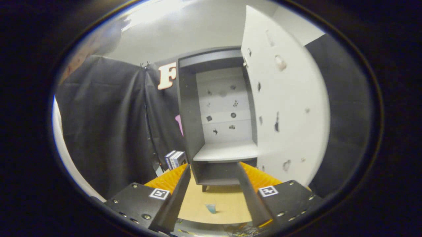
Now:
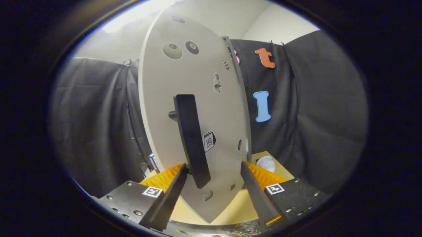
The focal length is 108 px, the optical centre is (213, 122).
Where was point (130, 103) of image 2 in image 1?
[148, 105]
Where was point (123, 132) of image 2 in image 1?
[139, 132]
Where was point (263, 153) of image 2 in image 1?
hidden
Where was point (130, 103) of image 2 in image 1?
[147, 105]
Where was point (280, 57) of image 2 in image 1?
hidden
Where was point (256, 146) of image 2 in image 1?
hidden
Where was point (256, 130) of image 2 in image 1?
hidden
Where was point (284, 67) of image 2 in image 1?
hidden
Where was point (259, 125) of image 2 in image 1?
hidden
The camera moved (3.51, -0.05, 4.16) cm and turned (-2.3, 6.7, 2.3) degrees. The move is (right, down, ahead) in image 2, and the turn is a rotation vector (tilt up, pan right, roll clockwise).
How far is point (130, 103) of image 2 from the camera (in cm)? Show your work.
In image 1: (147, 105)
Lens distortion: too large to triangulate
Depth by eye: about 83.9 cm
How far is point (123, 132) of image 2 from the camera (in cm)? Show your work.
In image 1: (139, 132)
Lens distortion: too large to triangulate
Depth by eye: about 75.0 cm
